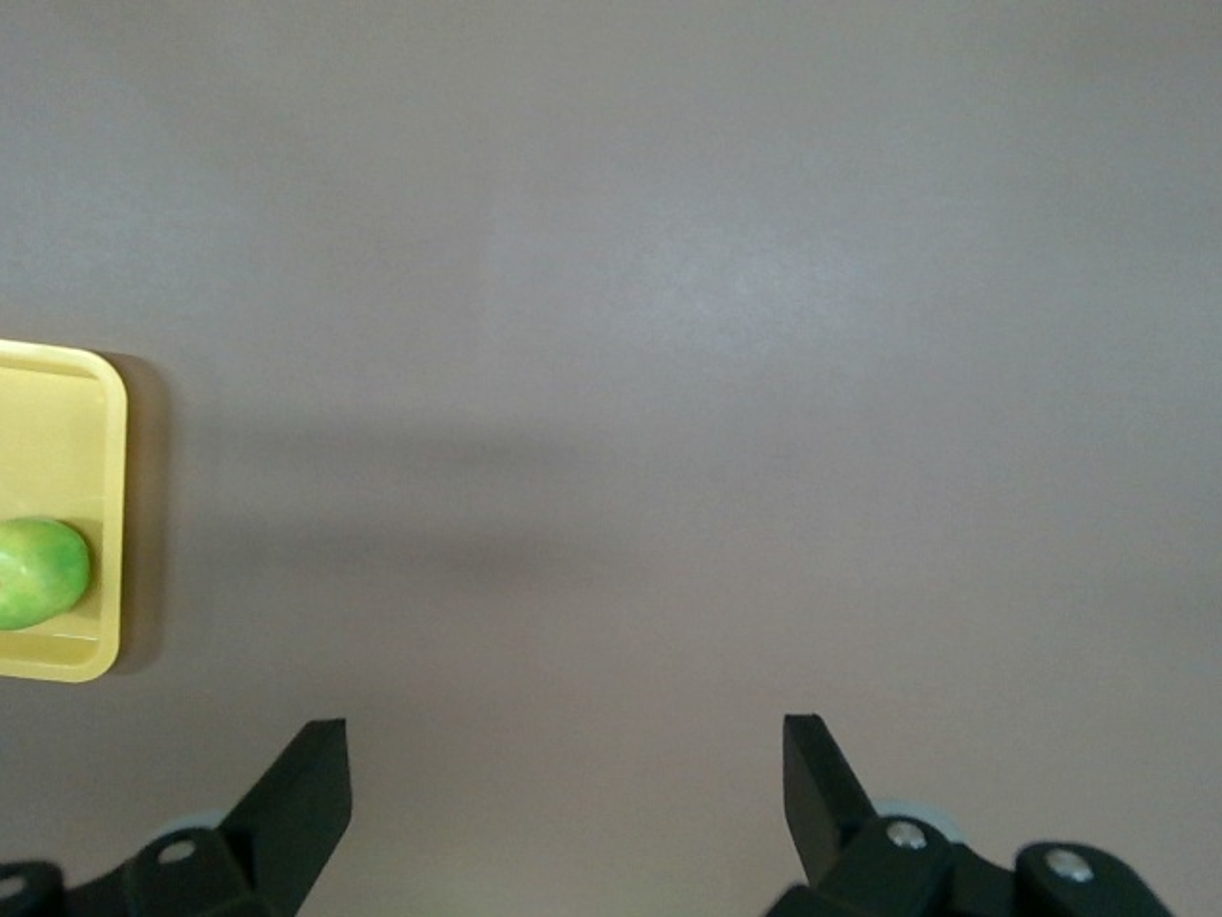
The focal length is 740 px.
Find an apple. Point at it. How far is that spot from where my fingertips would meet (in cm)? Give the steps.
Where the fingertips would meet: pixel (566, 730), depth ~ 16.4 cm
Apple: pixel (39, 575), depth ~ 52.8 cm
Forward = object depth - fingertip depth = 52.8 - 16.4 = 36.4 cm
Right of the fingertips ~ -40.5 cm
Down from the fingertips ~ 2.3 cm
Distance = sqrt(forward**2 + right**2 + down**2) = sqrt(36.4**2 + (-40.5)**2 + 2.3**2) = 54.5 cm
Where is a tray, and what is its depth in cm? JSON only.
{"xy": [105, 648], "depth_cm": 57.5}
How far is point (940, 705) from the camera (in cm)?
62.5
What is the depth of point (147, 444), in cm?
58.3
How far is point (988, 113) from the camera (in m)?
0.557
